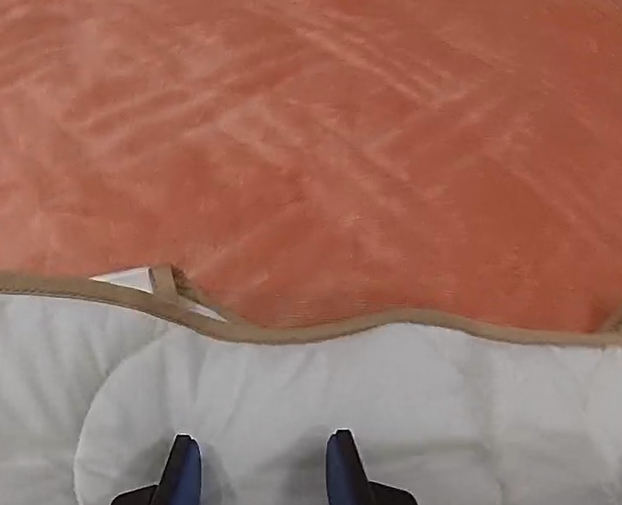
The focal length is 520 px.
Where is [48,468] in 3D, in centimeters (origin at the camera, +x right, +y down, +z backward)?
(-5.8, 4.8, -9.9)

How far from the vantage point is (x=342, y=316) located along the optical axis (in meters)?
0.173

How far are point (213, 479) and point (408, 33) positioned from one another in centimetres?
28.4

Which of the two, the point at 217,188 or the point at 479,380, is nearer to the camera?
the point at 479,380

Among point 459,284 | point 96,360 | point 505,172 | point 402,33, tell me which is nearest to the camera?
point 96,360

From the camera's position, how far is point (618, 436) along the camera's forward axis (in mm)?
137

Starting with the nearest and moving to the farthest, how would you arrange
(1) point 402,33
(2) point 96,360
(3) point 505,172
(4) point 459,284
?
(2) point 96,360 → (4) point 459,284 → (3) point 505,172 → (1) point 402,33

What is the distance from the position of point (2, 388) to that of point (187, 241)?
8.6 cm

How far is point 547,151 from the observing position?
0.841 feet

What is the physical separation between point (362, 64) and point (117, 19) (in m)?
0.139

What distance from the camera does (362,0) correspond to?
326 mm

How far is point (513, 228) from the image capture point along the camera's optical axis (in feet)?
0.706

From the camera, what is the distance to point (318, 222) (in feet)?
0.640

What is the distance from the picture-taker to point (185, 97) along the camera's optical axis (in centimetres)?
22.7

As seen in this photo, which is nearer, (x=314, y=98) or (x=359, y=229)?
(x=359, y=229)

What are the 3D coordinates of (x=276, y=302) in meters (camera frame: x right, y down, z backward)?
(-0.011, 0.016, -0.171)

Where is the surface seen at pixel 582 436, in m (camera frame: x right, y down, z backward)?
(0.082, 0.051, -0.134)

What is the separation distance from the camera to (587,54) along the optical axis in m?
0.365

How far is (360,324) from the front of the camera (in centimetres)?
14.5

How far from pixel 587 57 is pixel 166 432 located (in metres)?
0.411

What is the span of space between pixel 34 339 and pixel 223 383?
0.160 ft

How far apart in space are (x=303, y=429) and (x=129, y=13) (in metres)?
0.258

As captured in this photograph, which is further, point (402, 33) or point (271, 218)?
point (402, 33)
